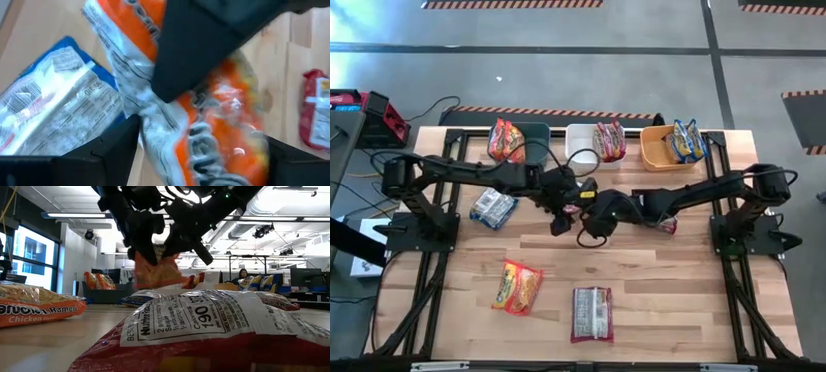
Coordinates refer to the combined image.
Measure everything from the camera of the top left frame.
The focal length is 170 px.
Lining the jaws up with the orange-red Maruchan noodle packet at (221, 119) requires a translation of 1.3 centimeters to the right and 2.3 centimeters up.
From the lens, the orange-red Maruchan noodle packet at (221, 119) is about 6.7 centimeters away.
